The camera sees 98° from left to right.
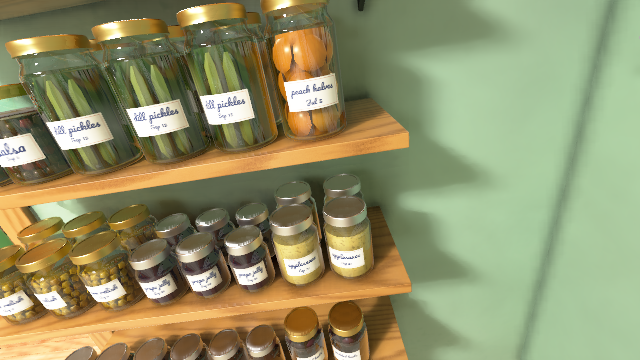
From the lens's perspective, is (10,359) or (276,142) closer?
(276,142)

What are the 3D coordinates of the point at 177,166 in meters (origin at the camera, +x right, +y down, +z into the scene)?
(-0.181, -0.017, 0.354)

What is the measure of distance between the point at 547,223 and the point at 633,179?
22.4cm

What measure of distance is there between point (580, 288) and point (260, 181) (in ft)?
2.553

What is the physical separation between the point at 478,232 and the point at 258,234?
0.557 meters

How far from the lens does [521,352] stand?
0.920 metres

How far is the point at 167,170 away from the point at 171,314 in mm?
267

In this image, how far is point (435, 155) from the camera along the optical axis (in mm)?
606

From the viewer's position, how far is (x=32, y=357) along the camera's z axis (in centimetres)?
138.1

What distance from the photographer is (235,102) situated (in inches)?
13.04

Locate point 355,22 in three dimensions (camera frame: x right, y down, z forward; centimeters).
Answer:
(6.3, -27.8, 49.2)

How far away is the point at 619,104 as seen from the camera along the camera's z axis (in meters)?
0.502

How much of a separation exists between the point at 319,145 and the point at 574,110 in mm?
577

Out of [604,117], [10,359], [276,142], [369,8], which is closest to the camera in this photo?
[276,142]

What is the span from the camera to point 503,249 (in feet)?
2.382

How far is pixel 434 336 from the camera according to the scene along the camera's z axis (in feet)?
2.866

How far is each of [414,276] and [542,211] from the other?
34.8 centimetres

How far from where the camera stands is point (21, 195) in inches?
14.13

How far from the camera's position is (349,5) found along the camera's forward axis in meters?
0.481

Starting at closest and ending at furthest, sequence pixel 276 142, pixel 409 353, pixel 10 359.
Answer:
pixel 276 142, pixel 409 353, pixel 10 359

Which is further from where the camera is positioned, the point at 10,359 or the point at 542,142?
the point at 10,359

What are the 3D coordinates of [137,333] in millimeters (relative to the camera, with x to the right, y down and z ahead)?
(-486, 409, 743)
